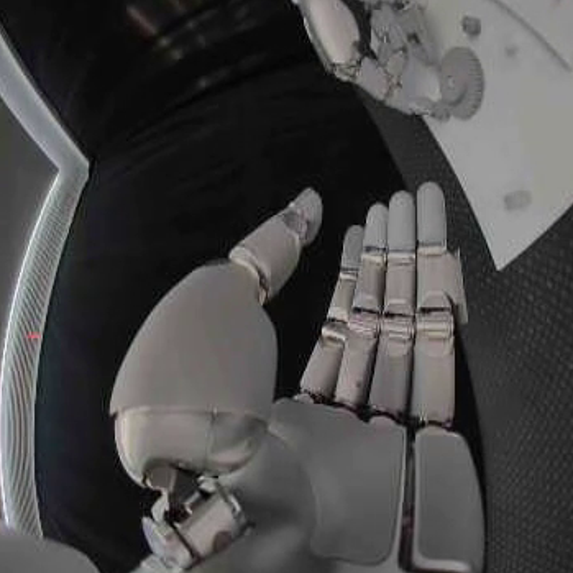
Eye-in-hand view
point (276, 202) distance from viewpoint:
76.9 cm
point (145, 89) depth from viewpoint:
98.0 cm
point (472, 183) z-depth:
19.0 cm
depth of point (97, 165):
123.0 cm
point (296, 84) depth:
101.6 cm
measured depth of point (196, 71):
100.3 cm
distance between point (196, 71) and point (97, 165):
96.6 cm
depth reading for point (224, 53):
96.2 cm
